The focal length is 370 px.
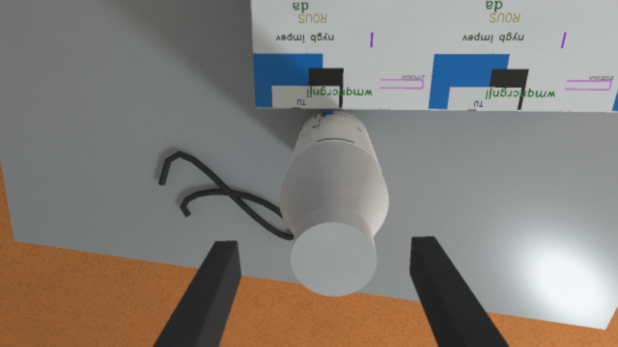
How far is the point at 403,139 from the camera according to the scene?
27.3 cm

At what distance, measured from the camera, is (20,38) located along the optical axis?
26.5 centimetres

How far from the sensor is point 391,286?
0.318 m

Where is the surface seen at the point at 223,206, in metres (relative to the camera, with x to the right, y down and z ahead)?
(-0.069, 0.027, 0.301)

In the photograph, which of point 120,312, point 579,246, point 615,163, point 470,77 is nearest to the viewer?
point 470,77

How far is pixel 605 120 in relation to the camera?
259 millimetres

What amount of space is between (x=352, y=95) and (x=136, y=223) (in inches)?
8.26

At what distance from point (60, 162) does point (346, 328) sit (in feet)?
0.915

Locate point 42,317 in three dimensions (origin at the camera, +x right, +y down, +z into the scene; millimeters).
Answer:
(-255, 138, 355)

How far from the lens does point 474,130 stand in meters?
0.267

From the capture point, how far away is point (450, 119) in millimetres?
266

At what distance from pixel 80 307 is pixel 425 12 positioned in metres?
0.381

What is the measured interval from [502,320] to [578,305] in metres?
0.062

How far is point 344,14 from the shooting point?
0.711 feet

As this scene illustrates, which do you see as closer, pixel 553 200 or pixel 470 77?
pixel 470 77

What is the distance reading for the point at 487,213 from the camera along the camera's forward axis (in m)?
0.289

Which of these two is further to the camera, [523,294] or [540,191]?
[523,294]

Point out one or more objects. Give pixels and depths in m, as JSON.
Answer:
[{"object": "bottle", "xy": [333, 190], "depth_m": 0.147}, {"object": "box", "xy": [436, 55], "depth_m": 0.221}]
